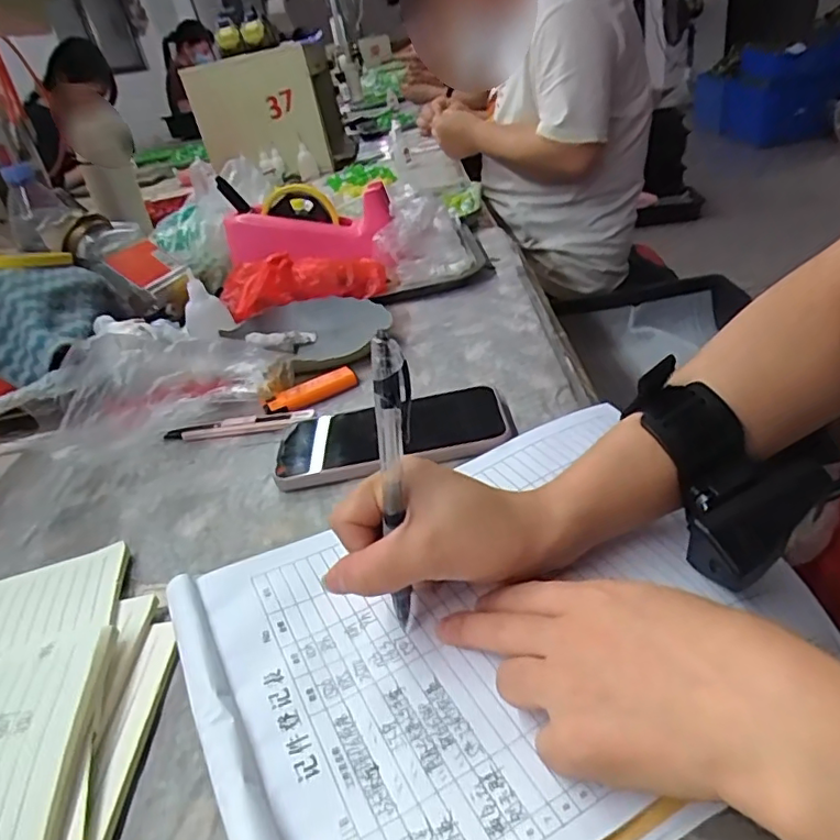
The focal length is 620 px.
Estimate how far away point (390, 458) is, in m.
0.274
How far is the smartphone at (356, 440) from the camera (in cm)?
44.8
